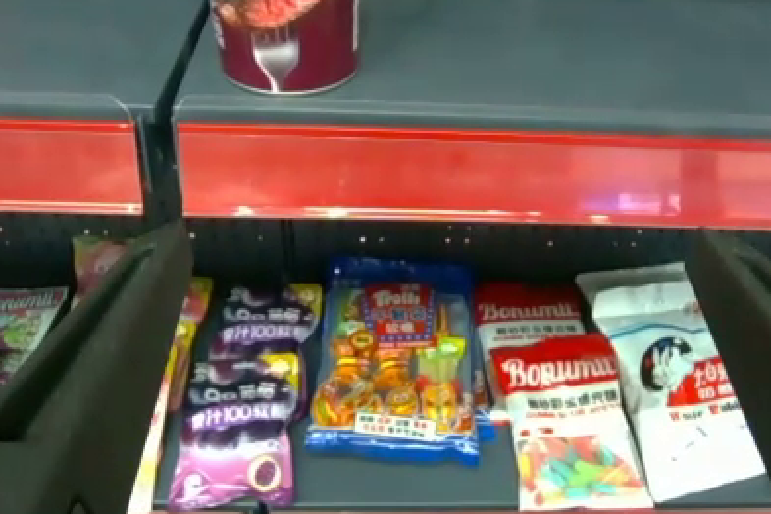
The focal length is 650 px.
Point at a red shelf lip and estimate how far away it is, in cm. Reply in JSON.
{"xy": [263, 169], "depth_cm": 27.3}
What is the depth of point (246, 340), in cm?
66.9
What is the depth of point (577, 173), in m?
0.28
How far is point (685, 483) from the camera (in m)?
0.59
